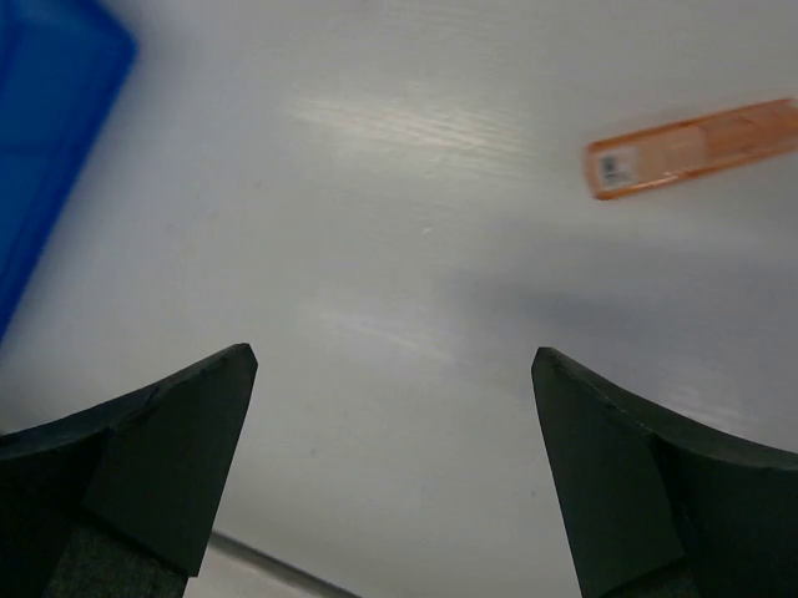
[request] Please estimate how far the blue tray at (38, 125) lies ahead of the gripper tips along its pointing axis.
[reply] 174 mm
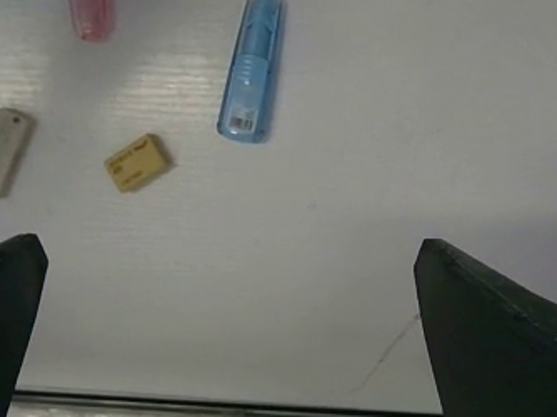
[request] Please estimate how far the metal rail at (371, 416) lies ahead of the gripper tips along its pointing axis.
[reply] 57 mm
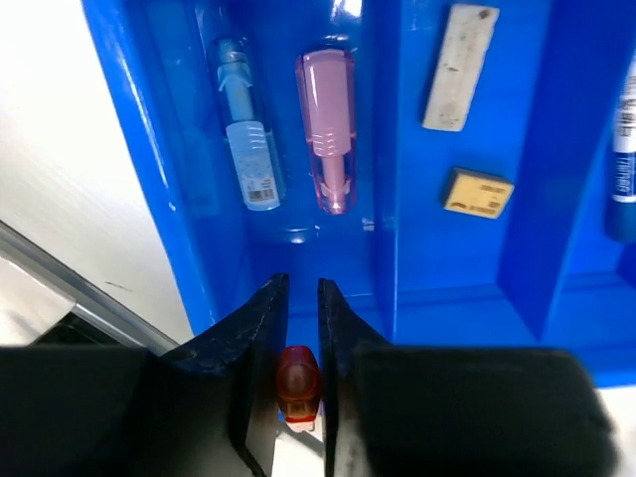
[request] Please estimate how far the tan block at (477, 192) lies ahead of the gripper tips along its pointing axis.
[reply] 74 mm
